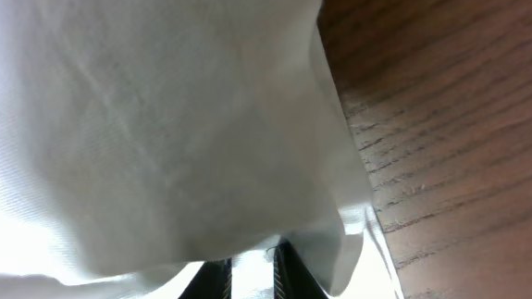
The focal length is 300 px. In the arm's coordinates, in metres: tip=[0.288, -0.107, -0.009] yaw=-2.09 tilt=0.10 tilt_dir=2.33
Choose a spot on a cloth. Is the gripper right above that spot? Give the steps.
Cloth: at (156, 147)
Spot straight below the gripper: (251, 255)
Offset right in the image ≈ -0.023 m
Offset up in the image ≈ 0.042 m
Image right, in the arm's axes = (cos(yaw), sin(yaw)) = (cos(-2.09), sin(-2.09)) = (-0.496, -0.868)
Image up, in the arm's axes = (-sin(yaw), cos(yaw)) = (0.868, -0.496)
Move = offset right · image right + offset up · image up = -0.023 · (-0.496, -0.868) + 0.042 · (0.868, -0.496) = (0.048, -0.001) m
New position = tip + move = (0.288, -0.107) + (0.048, -0.001) = (0.336, -0.108) m
Distance to move = √(0.048² + (-0.001)²) = 0.048 m
Lined up (within 0.02 m)? 0.048 ≥ 0.02, so no
